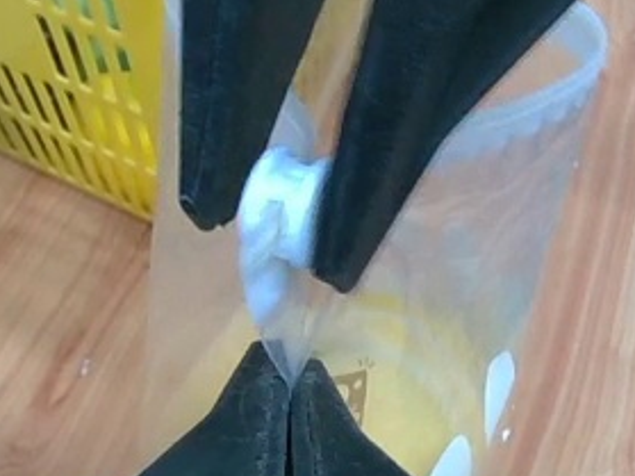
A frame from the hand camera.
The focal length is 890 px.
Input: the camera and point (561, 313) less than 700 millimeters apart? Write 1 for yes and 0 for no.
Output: 1
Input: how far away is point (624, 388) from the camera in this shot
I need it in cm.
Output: roughly 44.6 centimeters
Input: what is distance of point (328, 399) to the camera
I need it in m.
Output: roughly 0.117 meters
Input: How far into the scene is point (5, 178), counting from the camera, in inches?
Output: roughly 21.7 inches
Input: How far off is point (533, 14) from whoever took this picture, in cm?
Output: roughly 13.4 centimeters
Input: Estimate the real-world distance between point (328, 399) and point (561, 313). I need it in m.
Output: roughly 0.380 meters
